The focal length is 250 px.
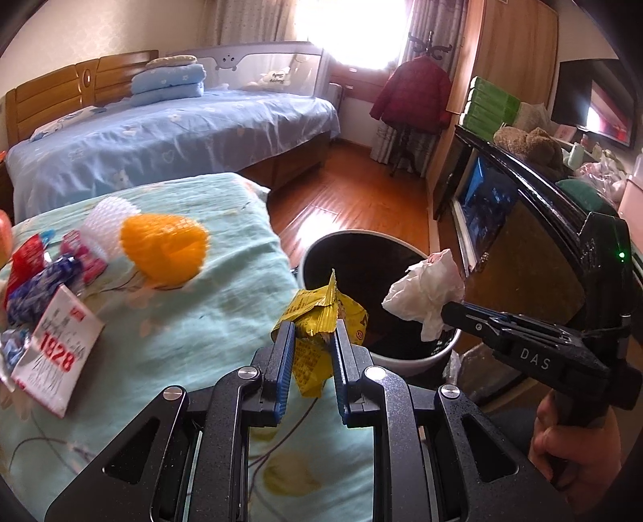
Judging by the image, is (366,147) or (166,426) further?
(366,147)

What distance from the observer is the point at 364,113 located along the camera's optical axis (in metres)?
2.121

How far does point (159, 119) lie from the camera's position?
49.5 cm

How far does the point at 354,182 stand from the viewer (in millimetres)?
1716

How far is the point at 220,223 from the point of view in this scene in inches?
10.58

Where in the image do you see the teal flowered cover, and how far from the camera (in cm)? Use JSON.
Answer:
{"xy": [193, 321], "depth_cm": 17.4}

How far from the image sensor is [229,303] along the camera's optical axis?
0.640ft

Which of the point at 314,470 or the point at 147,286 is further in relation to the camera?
the point at 147,286

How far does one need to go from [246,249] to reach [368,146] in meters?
2.498

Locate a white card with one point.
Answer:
(56, 353)

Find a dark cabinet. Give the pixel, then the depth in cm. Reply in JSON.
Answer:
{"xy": [522, 225], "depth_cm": 35.9}

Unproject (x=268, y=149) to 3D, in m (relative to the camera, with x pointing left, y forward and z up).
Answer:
(0.173, 0.934, 0.471)

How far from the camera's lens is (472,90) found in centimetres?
91.1

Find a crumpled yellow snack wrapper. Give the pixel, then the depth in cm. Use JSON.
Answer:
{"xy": [321, 317], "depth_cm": 11.6}

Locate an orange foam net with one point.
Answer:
(164, 251)

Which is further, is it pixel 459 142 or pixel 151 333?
pixel 459 142

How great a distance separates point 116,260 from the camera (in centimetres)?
20.2

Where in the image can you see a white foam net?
(106, 221)

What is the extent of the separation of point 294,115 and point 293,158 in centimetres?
24.9

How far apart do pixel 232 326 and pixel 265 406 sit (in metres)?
0.123

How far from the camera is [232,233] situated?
0.260 metres

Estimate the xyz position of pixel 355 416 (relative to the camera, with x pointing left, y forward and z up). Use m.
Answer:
(-0.014, 0.064, -0.046)

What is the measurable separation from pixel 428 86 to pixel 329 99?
2.676 feet
